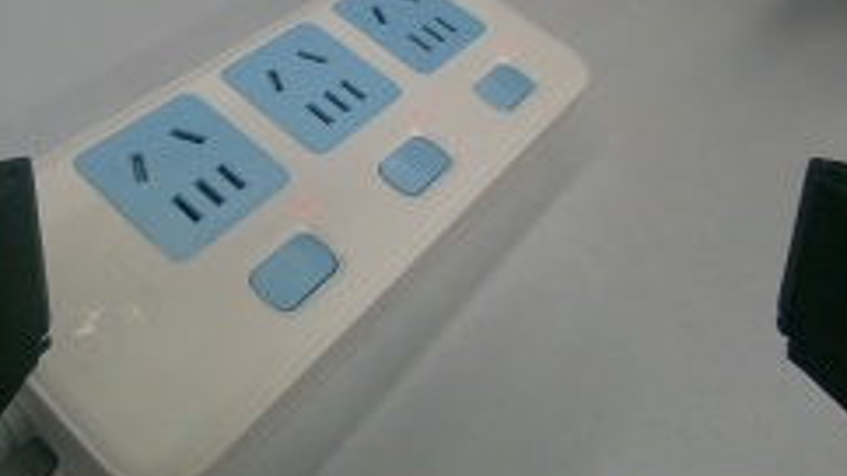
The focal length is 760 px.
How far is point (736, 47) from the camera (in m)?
0.292
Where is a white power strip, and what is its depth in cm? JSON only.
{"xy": [257, 197], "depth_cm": 16.6}
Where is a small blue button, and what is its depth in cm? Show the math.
Pixel: (295, 271)
Opposite edges: (265, 300), (319, 245)
Size in the image = sqrt((319 - 265)^2 + (300 - 245)^2) = 77 px
True size: about 1.7 cm
Depth = focal length * true size / size in the image = 760 * 1.7 / 77 = 16.8 cm
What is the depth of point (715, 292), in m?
0.211
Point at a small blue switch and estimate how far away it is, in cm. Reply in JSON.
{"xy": [505, 85], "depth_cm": 20.6}
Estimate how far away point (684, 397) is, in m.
0.187
